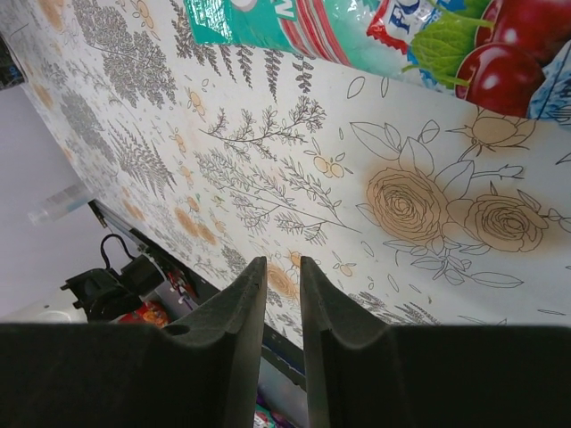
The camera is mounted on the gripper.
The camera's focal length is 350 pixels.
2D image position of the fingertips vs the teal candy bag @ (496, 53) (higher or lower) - lower
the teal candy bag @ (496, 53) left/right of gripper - right
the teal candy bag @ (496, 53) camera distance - 83 mm
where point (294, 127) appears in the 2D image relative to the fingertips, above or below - above
